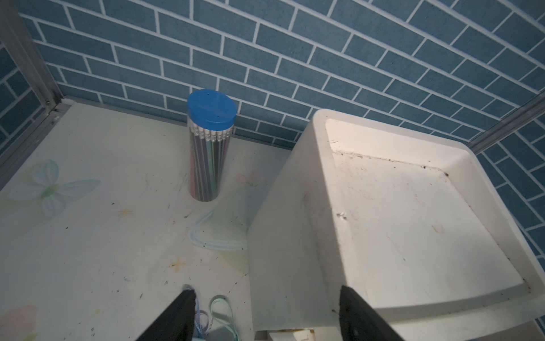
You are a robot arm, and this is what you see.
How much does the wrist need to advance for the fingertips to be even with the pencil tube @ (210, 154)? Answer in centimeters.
22.4 centimetres
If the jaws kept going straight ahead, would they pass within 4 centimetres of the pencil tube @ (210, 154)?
no
